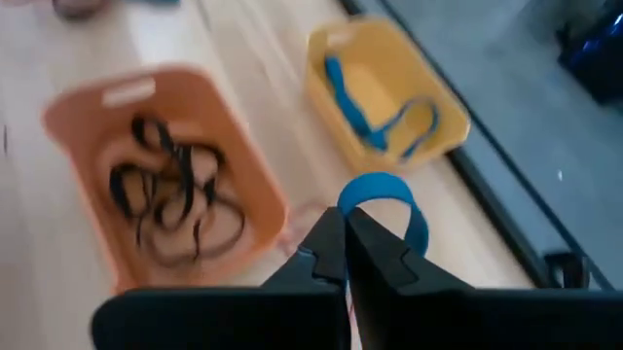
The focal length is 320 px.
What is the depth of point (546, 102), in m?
2.006
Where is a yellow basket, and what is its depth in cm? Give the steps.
Pixel: (390, 76)
Endpoints: (326, 124), (428, 63)
Span in pixels = sqrt((428 - 326)^2 + (124 - 63)^2) = 119 px
Real span: about 15.4 cm
Depth = focal length * real span / span in pixels = 320 * 15.4 / 119 = 41.4 cm
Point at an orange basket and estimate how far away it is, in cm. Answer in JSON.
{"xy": [90, 115], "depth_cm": 29.2}
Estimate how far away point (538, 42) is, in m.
2.309
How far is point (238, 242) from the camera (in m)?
0.318
